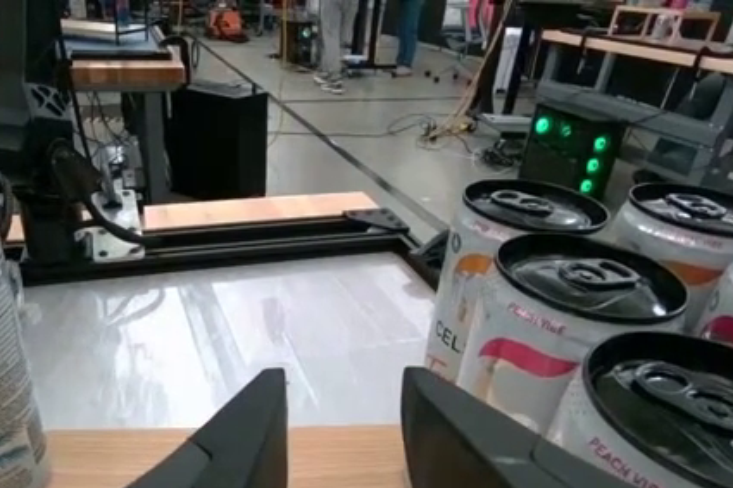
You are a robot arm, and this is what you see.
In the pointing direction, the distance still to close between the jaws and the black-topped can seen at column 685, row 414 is 0.006 m.
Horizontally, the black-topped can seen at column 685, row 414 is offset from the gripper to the right.
